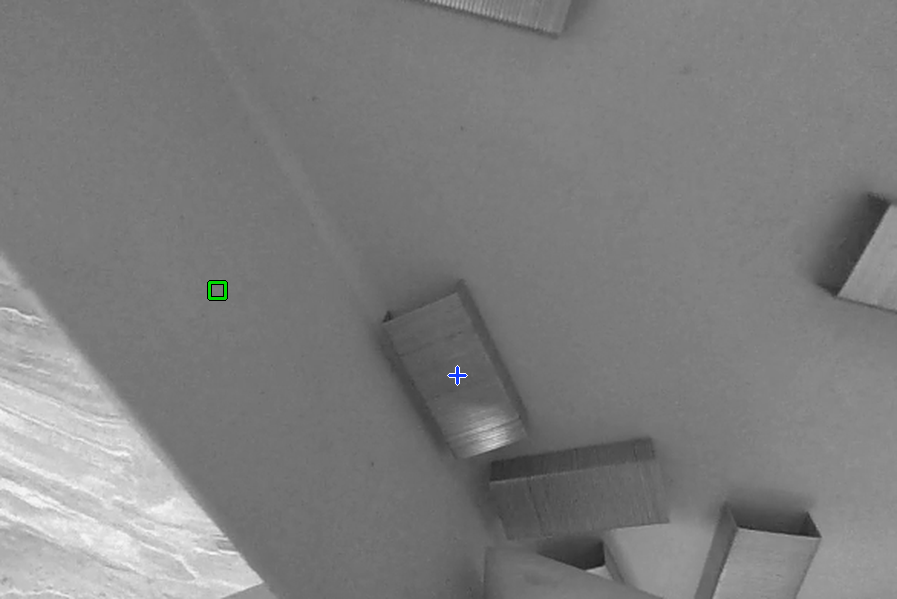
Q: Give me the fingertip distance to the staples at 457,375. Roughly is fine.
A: 3cm
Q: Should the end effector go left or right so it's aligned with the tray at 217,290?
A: Left
